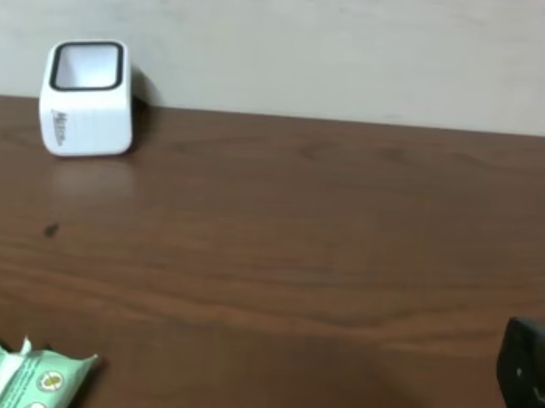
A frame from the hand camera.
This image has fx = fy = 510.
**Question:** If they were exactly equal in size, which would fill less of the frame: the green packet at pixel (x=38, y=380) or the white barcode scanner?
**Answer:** The white barcode scanner.

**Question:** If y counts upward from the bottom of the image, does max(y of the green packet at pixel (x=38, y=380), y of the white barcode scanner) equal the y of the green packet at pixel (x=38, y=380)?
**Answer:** No.

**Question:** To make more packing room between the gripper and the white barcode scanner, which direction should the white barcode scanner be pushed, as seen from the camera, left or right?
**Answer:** Left.

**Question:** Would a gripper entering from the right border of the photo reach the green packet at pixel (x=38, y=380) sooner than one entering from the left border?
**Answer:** No.

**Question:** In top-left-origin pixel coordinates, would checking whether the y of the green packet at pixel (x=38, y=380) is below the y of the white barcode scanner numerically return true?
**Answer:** No.

